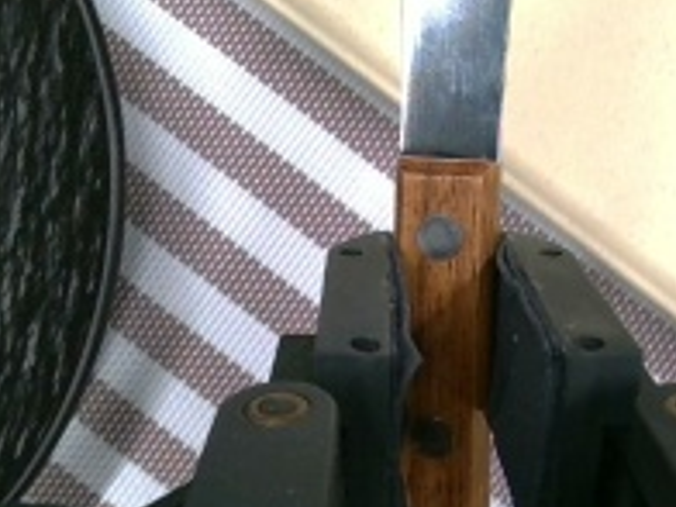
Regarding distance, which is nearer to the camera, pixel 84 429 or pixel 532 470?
pixel 532 470

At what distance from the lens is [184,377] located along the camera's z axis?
0.584 feet

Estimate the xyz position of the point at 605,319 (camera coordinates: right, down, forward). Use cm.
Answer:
(3.0, 0.7, 8.0)

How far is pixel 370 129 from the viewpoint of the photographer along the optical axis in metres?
0.177

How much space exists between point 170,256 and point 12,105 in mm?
47

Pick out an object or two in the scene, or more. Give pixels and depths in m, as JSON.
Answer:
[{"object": "wood-handled steel knife", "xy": [443, 312], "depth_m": 0.095}]

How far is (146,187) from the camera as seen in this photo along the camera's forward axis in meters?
0.182

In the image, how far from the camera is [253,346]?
0.580 ft

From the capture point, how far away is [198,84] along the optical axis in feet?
0.596

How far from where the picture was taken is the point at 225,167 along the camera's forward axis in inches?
7.06

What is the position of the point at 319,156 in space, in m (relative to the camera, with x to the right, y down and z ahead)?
(-0.004, -0.022, 0.178)

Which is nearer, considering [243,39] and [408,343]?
[408,343]

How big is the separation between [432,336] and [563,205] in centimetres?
8.7

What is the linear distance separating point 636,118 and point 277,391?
12.7 centimetres

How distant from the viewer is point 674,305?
0.158 metres

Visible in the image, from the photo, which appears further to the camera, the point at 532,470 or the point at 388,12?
the point at 388,12

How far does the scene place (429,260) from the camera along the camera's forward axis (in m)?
0.094
